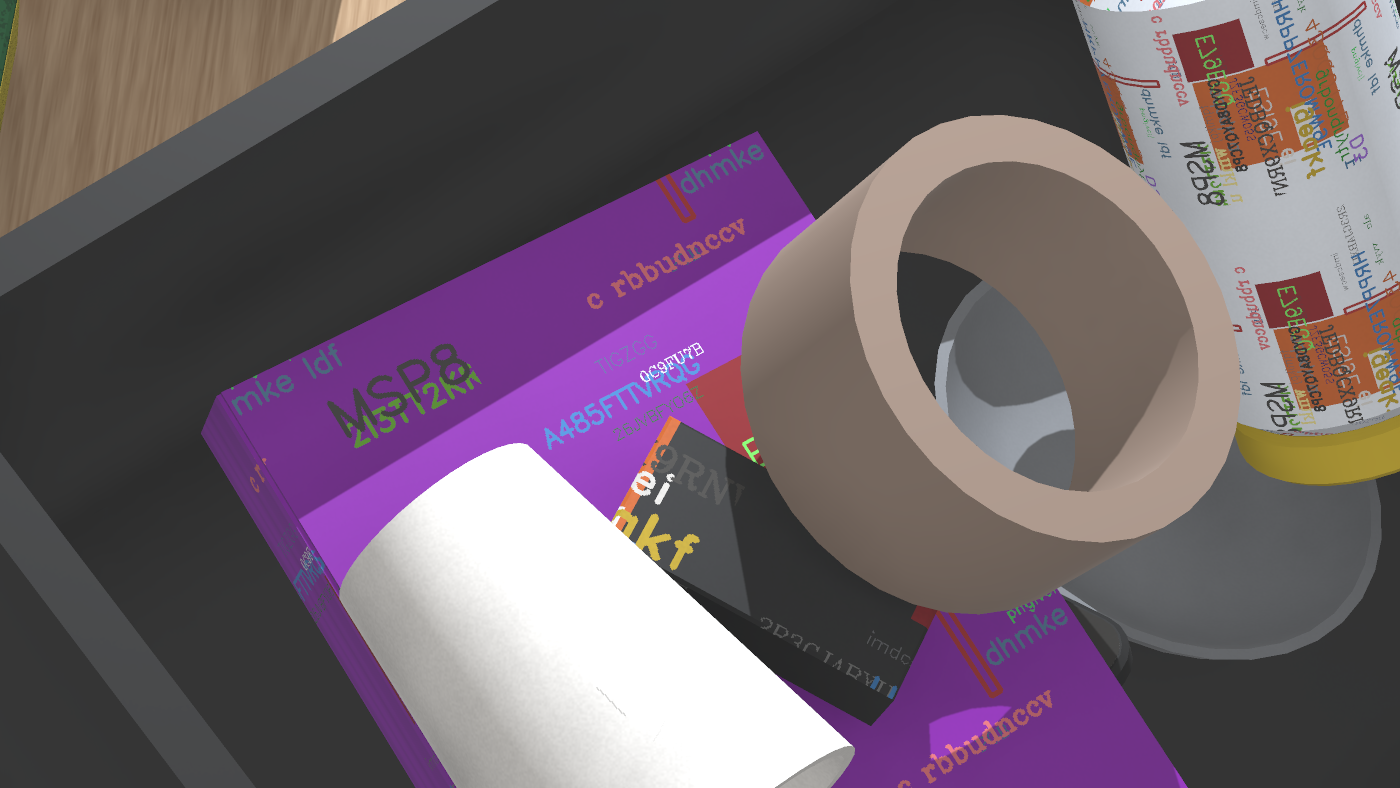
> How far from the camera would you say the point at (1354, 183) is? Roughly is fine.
~71 cm
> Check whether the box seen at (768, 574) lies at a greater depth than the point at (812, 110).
no
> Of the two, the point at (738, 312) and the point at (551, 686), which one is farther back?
the point at (738, 312)
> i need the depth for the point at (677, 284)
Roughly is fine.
~71 cm
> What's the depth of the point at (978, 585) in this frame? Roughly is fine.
~65 cm
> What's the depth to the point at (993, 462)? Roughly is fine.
~63 cm
